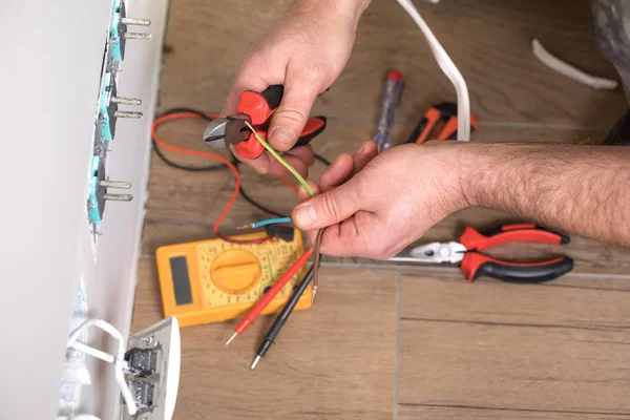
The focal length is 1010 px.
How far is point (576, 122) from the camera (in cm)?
94.9
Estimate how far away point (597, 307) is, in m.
0.881
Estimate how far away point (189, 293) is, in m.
0.856
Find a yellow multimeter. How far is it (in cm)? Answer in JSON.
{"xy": [226, 277], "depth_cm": 86.5}
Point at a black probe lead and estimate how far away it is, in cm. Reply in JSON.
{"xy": [282, 317], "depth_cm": 85.0}
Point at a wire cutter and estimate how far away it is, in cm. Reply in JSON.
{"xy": [487, 264], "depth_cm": 87.0}
